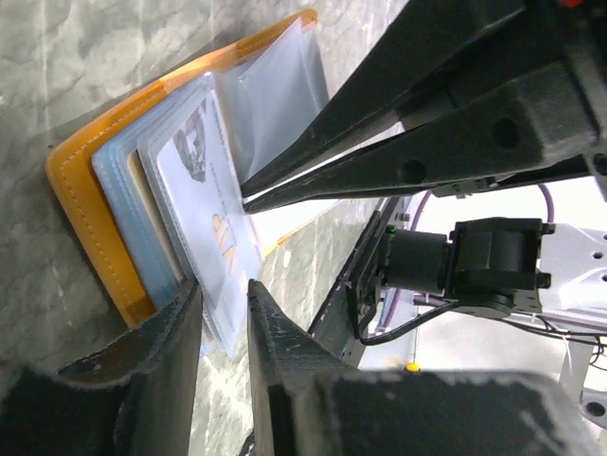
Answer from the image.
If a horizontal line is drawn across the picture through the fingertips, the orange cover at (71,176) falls above it.
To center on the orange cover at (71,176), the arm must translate left.
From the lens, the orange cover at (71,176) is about 4 in away.
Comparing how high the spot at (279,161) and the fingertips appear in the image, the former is higher.
